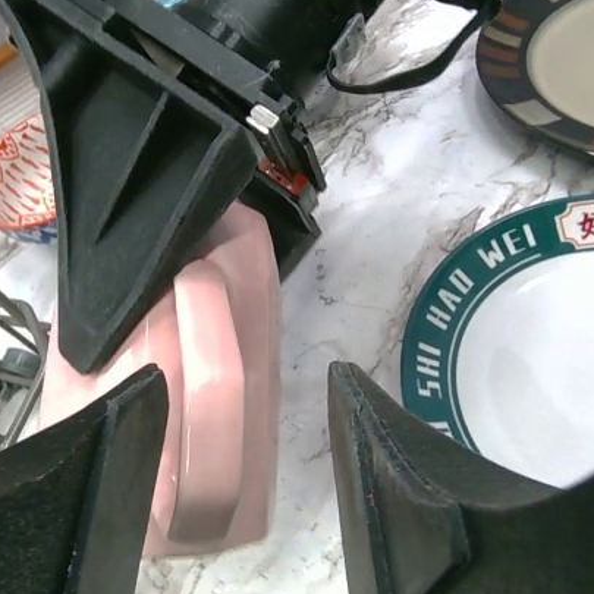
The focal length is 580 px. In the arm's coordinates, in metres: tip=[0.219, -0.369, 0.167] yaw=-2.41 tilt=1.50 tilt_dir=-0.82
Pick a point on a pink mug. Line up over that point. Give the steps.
Pink mug: pixel (207, 333)
Going straight down, the gripper lands at: (245, 375)
Gap right in the image ≈ -0.007 m
Gap up in the image ≈ 0.006 m
Image right, in the arm's axes = (cos(yaw), sin(yaw)) = (cos(-2.41), sin(-2.41)) = (-0.744, -0.668)
Image up, in the arm's axes = (-sin(yaw), cos(yaw)) = (0.668, -0.744)
Move = gap right × image right + gap up × image up = -0.007 × (-0.744, -0.668) + 0.006 × (0.668, -0.744) = (0.009, 0.000) m
Target = tip + move = (0.219, -0.369) + (0.009, 0.000) = (0.228, -0.369) m
Distance to move = √(0.009² + 0.000²) = 0.009 m
Already lined up (within 0.02 m)? 0.009 < 0.02, so yes
